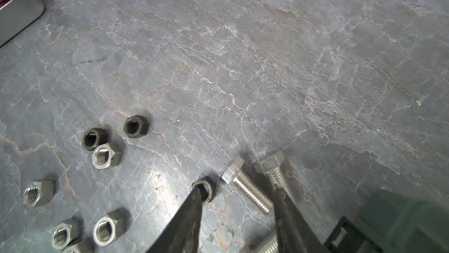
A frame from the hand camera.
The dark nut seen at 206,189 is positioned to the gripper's left.
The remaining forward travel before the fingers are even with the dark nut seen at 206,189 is forty-eight millimetres.
